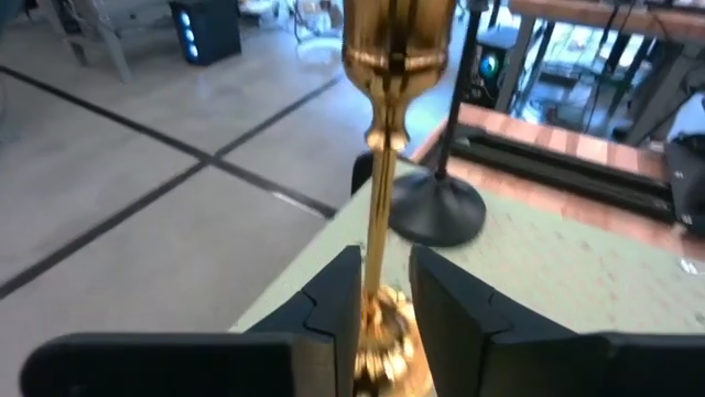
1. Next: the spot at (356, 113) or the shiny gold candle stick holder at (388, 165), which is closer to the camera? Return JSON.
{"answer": "shiny gold candle stick holder at (388, 165)"}
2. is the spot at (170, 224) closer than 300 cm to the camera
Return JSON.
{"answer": true}
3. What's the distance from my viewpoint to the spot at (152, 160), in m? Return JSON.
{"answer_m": 2.148}
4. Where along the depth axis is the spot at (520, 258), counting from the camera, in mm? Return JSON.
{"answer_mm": 216}
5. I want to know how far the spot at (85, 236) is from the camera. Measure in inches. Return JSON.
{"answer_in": 65.7}
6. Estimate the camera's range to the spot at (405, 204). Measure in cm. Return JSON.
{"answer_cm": 23.4}
